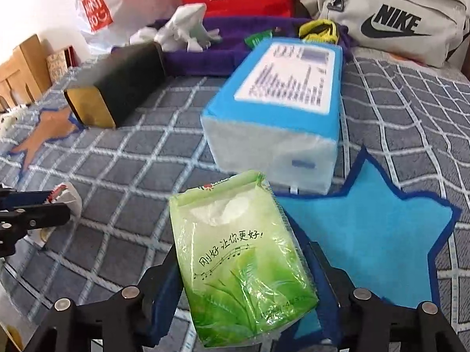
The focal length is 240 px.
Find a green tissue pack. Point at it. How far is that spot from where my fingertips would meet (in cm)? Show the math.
Where the fingertips would meet: at (248, 250), depth: about 12.9 cm
Green tissue pack: at (246, 281), depth: about 9.0 cm
Ahead = object depth - fingertip depth = 9.0 - 12.9 = -3.9 cm
Right of the fingertips: about -0.1 cm
Down from the fingertips: about 0.2 cm
Total distance = sqrt(ahead^2 + right^2 + down^2) = sqrt((-3.9)^2 + (-0.1)^2 + 0.2^2) = 3.9 cm
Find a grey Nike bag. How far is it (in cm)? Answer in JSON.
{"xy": [386, 13], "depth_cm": 29.4}
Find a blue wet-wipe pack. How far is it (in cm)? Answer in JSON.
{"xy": [273, 119], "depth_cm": 14.1}
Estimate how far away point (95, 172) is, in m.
0.201
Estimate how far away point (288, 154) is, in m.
0.151
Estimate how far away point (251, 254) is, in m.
0.096
